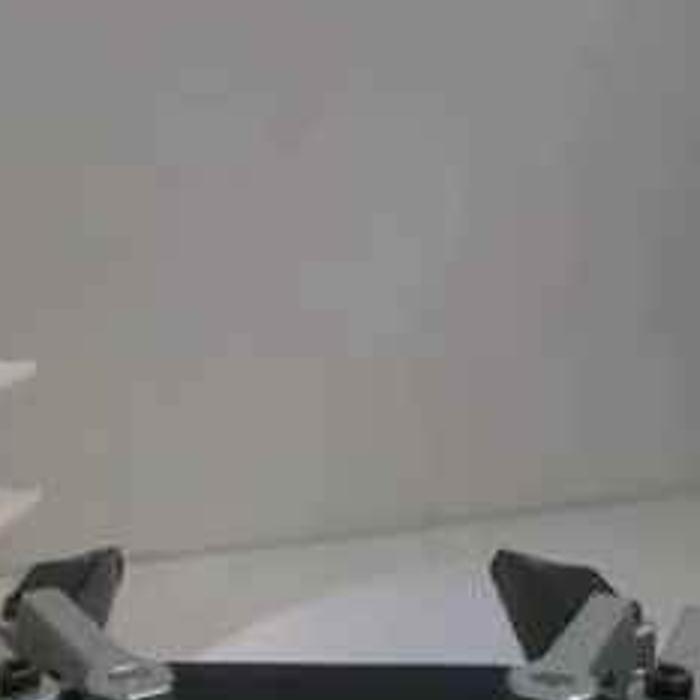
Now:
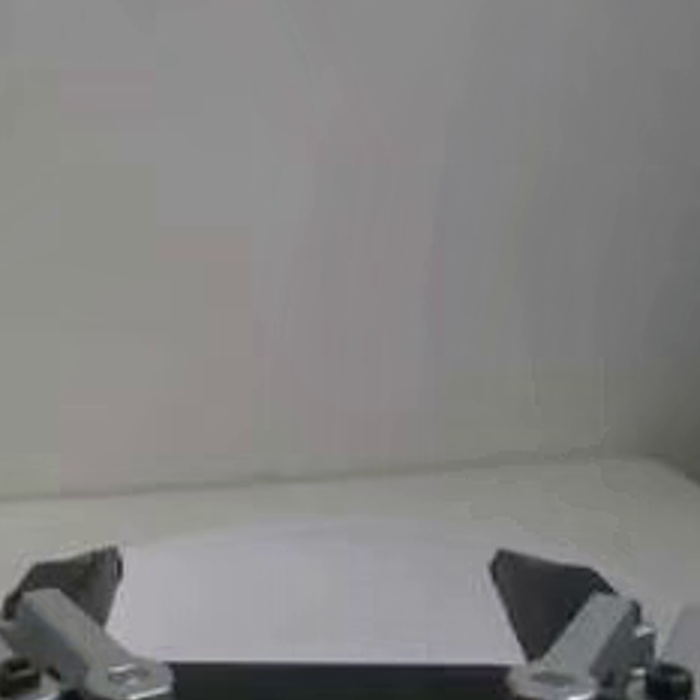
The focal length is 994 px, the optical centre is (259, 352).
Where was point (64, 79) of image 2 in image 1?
[213, 160]
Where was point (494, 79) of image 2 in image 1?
[626, 120]
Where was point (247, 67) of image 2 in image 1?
[383, 133]
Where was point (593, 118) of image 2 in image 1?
out of view
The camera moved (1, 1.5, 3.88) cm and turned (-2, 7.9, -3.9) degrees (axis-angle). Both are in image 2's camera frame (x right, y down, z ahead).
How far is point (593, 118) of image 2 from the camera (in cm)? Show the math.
Match in image 1: out of view, so can't triangulate
Depth ≈ 72.7 cm
